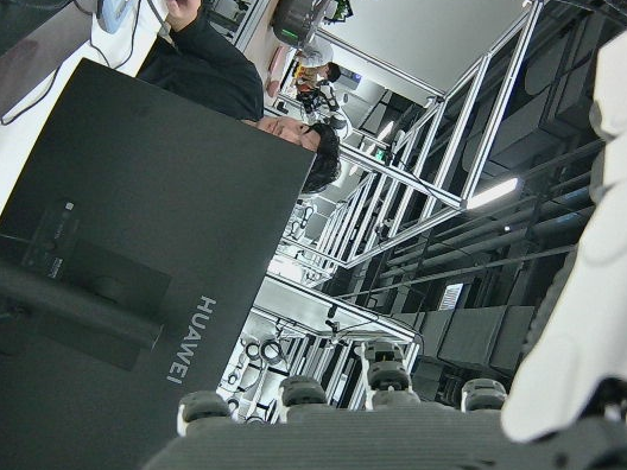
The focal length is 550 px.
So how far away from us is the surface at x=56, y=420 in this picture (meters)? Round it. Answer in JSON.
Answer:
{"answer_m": 0.66}
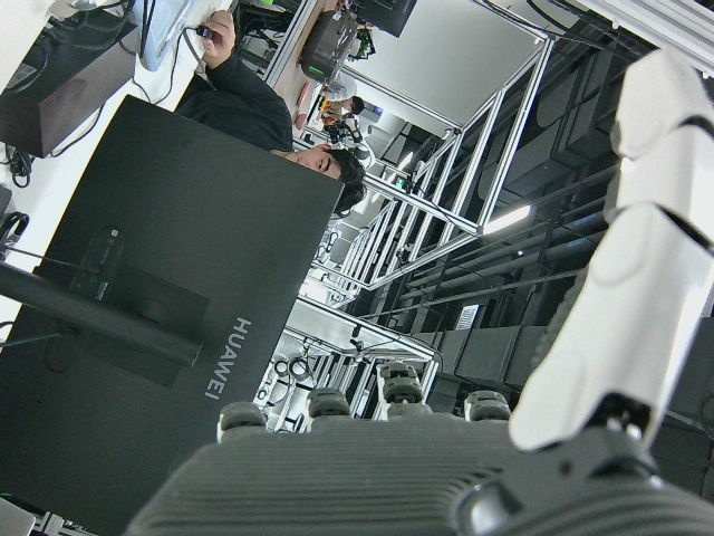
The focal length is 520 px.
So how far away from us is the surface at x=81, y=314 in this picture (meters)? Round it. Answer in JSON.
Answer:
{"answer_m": 0.56}
